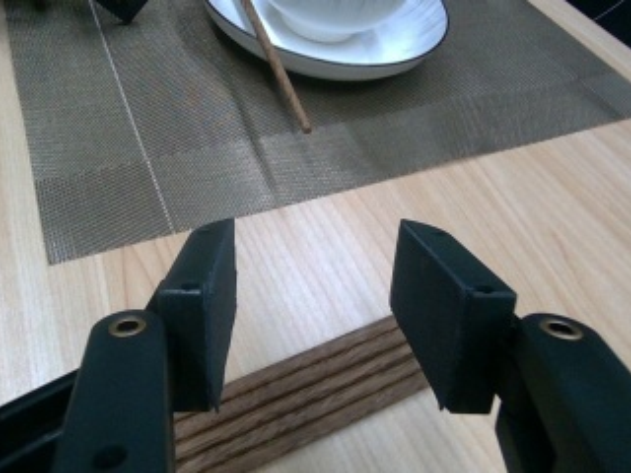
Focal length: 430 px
If I'm looking through this camera, how far away is the surface at (562, 312)? (in inches) No need to be exact. 9
Tell me the distance between the camera and the ridged strip seen at (300, 393). (in inches) No need to be exact. 7
Along the viewing direction, how far away is the surface at (519, 403)? (in inches) No need to be exact. 3
Range to the surface at (172, 219)? (in inches) No need to be exact. 8
